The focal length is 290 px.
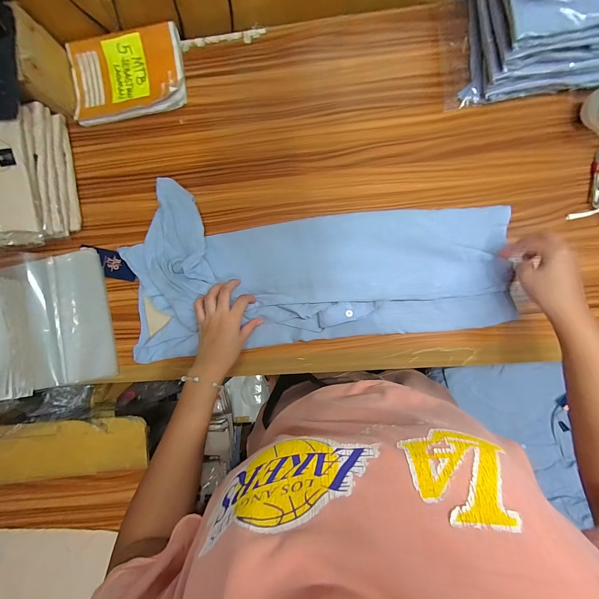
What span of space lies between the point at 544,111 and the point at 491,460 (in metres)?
0.55

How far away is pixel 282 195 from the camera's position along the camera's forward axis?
1.666 ft

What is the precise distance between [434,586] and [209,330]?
36.6 cm

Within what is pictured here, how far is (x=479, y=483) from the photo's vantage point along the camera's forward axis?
0.19m

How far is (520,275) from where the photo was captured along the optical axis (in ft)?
1.25

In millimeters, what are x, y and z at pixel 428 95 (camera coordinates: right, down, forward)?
(215, -339, 478)

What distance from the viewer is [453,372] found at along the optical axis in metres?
0.88

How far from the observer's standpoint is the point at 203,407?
1.288ft

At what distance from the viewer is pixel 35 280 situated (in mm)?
504

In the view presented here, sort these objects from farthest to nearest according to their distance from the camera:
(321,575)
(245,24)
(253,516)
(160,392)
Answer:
(160,392)
(245,24)
(253,516)
(321,575)

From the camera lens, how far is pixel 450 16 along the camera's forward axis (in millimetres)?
463

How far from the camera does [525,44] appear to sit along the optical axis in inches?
14.60

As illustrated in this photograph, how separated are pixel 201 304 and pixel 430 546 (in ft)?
1.29

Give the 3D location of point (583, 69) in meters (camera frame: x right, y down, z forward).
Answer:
(0.408, -0.331, 0.415)

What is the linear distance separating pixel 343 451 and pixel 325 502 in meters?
0.04

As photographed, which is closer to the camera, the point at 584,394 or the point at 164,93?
the point at 584,394

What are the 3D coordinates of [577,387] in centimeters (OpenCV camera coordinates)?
(32.0, 10.1, 33.2)

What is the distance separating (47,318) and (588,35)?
36.00 inches

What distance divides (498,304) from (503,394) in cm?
47.9

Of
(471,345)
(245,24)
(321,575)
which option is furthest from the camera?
(245,24)

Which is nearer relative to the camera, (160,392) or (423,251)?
(423,251)

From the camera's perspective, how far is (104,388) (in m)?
0.58
